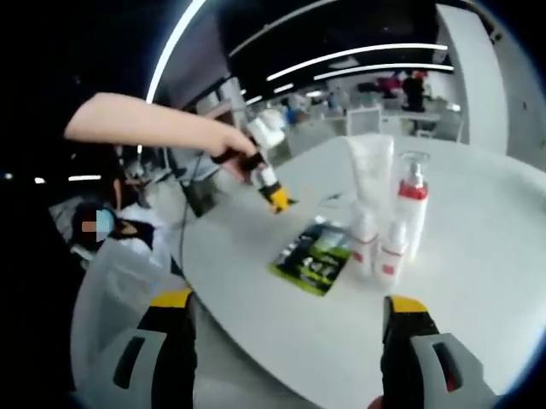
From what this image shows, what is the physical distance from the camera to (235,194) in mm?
683

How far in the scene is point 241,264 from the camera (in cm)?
33.7

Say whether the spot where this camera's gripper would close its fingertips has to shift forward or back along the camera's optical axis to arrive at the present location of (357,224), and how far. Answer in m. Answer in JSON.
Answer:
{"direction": "forward", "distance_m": 0.067}

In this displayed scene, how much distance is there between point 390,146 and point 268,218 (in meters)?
0.338

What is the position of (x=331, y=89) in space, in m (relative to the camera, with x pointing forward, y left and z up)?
(3.059, -1.005, 2.605)

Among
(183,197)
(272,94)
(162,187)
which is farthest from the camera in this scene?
(272,94)

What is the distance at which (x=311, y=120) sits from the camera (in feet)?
8.632

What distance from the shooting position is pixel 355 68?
100.65 inches

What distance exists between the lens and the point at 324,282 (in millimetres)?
250

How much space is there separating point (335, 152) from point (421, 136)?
1.684 meters

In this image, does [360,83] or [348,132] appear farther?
[360,83]

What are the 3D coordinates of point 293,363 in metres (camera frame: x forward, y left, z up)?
(0.159, -0.011, -0.178)

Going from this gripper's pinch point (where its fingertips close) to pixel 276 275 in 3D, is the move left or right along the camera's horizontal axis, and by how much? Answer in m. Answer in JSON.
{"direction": "left", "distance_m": 0.023}

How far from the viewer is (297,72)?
307.4cm

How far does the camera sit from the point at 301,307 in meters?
0.227

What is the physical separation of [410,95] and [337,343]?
4080 mm

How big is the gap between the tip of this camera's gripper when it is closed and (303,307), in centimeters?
12.5

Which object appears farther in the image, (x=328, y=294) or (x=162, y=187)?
(x=162, y=187)

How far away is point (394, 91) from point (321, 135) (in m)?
2.033

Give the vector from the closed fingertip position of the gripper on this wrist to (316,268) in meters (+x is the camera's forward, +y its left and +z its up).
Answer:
(0.148, -0.042, -0.033)

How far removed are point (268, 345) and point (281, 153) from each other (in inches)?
131.40

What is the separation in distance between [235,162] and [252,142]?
0.169 feet

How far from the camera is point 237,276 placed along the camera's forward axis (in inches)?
12.27

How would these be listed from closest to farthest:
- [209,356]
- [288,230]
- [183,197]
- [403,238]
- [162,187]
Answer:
[403,238] < [209,356] < [288,230] < [162,187] < [183,197]

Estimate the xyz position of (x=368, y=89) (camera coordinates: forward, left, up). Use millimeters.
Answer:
(2729, -1713, 2530)

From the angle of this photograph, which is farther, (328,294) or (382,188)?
(328,294)

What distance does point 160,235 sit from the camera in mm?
739
